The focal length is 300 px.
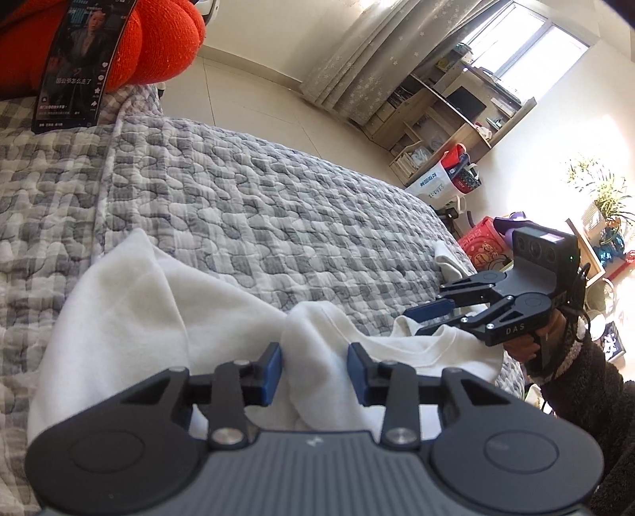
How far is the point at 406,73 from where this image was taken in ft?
6.244

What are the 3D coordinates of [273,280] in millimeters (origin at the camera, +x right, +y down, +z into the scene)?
(-32, 1, 234)

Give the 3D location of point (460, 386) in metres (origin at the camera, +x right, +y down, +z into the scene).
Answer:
(0.045, 0.033, 0.080)

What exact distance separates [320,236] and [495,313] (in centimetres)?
19.1

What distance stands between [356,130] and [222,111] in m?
1.403

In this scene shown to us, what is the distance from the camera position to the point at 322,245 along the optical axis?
0.968ft

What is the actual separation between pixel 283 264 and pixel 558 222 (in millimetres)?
1879

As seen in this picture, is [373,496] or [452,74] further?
[452,74]

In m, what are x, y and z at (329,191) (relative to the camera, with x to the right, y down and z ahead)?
(0.021, -0.115, 0.374)

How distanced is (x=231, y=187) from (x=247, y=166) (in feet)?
0.158

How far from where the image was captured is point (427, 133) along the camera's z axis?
2.169 m

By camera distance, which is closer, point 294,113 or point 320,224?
point 320,224

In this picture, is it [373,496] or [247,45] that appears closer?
[373,496]

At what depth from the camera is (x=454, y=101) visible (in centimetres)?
202.8

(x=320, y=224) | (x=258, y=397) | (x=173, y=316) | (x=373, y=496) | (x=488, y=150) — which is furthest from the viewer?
(x=488, y=150)

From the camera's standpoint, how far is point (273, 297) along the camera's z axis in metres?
0.225

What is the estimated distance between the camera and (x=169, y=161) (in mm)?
229

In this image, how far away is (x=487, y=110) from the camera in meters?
1.791

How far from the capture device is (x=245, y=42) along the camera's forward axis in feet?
5.111

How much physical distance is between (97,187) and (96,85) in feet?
0.410

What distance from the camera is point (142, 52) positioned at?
0.220 m

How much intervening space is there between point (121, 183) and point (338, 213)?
243mm

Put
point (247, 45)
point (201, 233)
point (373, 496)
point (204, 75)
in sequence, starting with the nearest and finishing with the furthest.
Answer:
point (373, 496), point (201, 233), point (204, 75), point (247, 45)
